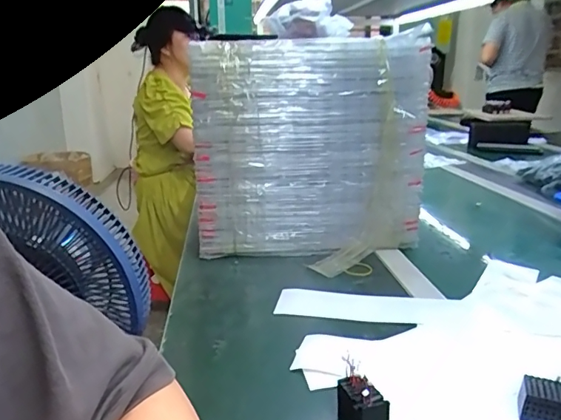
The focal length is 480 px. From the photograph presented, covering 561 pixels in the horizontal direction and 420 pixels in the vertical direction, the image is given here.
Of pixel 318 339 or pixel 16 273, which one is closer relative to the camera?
pixel 16 273

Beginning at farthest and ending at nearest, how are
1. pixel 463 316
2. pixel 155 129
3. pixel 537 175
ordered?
pixel 155 129 > pixel 537 175 > pixel 463 316

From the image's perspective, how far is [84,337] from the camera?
28.8cm

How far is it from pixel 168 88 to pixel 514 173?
3.718ft

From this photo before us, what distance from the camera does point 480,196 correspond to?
1215 mm

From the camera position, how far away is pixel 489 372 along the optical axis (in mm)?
550

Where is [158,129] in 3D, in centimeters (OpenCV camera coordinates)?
(-42.0, -28.0, 165.7)

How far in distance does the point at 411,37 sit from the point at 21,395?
0.64 meters

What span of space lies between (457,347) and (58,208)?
0.48 meters

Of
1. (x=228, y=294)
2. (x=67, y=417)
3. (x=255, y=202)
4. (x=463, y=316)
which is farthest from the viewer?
(x=255, y=202)

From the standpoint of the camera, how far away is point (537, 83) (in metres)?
2.28

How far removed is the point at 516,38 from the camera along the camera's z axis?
2.38m

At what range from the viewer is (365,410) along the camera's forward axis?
0.36 metres

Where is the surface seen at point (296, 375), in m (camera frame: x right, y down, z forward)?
(0.015, 0.156, 0.452)

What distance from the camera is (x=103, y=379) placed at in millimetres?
286

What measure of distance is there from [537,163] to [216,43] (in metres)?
0.90

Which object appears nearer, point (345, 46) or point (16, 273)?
point (16, 273)

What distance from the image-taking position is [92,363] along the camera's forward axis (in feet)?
0.93

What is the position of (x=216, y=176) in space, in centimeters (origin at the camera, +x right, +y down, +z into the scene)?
(-9.1, -4.8, 68.3)

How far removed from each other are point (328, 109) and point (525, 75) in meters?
2.03

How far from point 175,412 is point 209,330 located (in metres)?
0.21

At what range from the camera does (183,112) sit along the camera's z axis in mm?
1654

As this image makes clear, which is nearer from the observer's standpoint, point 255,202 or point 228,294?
point 228,294
